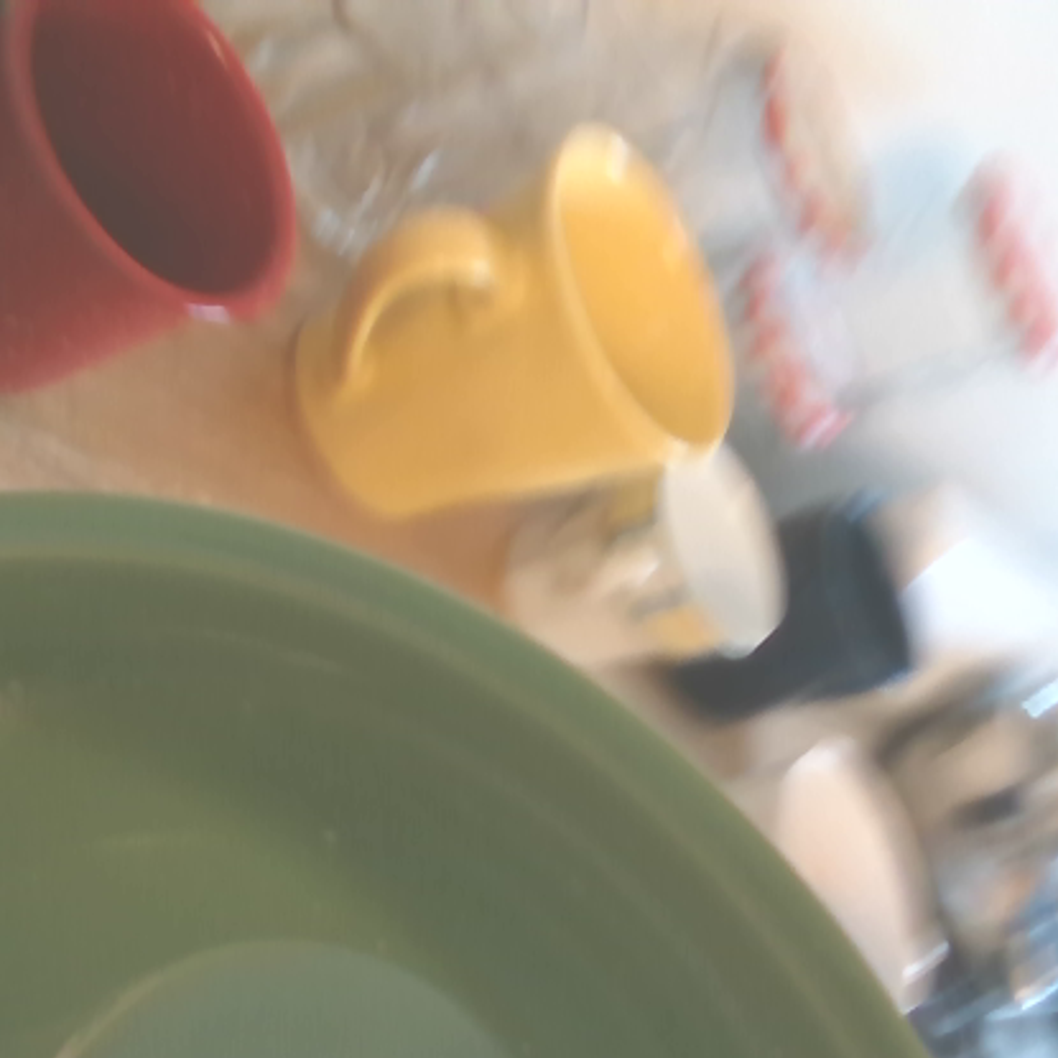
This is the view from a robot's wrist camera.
In reality, the yellow mug at (536,345) is 0.084 m wide.
From the viewpoint of this photo, the red cup at (59,189) is 0.324 m away.
The direct distance between the red cup at (59,189) and the yellow mug at (536,345) works out to 0.131 m.
Lengthwise, the yellow mug at (536,345) comes in at around 0.126 m.
The depth of the yellow mug at (536,345) is 0.402 m.
